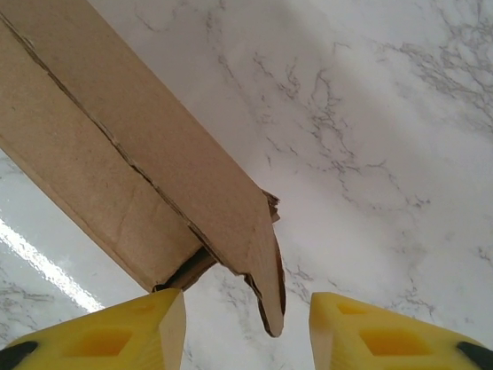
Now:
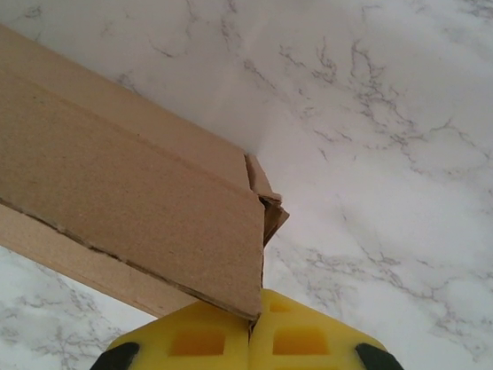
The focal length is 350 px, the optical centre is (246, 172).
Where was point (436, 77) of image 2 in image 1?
[381, 121]
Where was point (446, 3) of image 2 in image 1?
[403, 62]
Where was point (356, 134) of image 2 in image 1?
[303, 151]
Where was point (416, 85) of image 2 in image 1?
[363, 123]
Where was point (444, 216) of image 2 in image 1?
[361, 246]
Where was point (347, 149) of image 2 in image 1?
[291, 162]
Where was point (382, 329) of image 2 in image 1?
[282, 340]
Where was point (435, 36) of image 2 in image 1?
[388, 86]
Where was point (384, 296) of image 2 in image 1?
[291, 308]
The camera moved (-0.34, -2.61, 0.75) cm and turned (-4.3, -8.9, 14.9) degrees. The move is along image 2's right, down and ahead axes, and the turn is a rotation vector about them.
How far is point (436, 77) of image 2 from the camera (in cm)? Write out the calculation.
Same point in image 1: (381, 121)
Lens distortion: small
Corrected for the turn = (381, 121) rotated by (4.3, 8.9, -14.9) degrees = (427, 45)
Parallax in y = 45 − 77 = -32 px
Pixels from centre = 45 − 172 = -127 px
Depth = (focal length × move down − pixels from centre × move ahead) / parallax = (350 × (-2.61) − (-127) × 0.75) / (-32) = (-913.5 − (-95.25)) / (-32) = -818.25 / (-32) = 25.6 cm
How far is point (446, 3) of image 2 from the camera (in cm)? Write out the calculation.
Same point in image 1: (403, 62)
Lens distortion: small
Corrected for the turn = (403, 62) rotated by (4.3, 8.9, -14.9) degrees = (437, -27)
Parallax in y = -27 − 3 = -30 px
Pixels from centre = -27 − 172 = -199 px
Depth = (focal length × move down − pixels from centre × move ahead) / parallax = (350 × (-2.61) − (-199) × 0.75) / (-30) = (-913.5 − (-149.25)) / (-30) = -764.25 / (-30) = 25.5 cm
